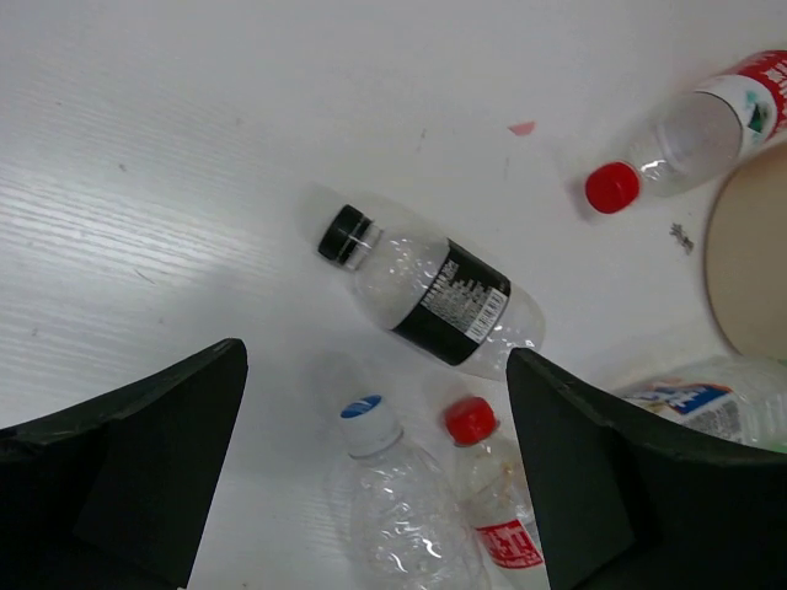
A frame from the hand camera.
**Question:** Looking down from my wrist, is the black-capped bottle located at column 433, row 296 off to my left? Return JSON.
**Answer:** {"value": false}

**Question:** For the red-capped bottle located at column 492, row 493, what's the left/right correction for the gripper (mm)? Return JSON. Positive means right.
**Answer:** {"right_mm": 66}

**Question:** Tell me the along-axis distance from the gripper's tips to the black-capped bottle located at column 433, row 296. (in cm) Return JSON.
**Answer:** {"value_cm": 7.7}

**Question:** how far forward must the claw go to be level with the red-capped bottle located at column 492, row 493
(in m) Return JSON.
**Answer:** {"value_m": 0.013}

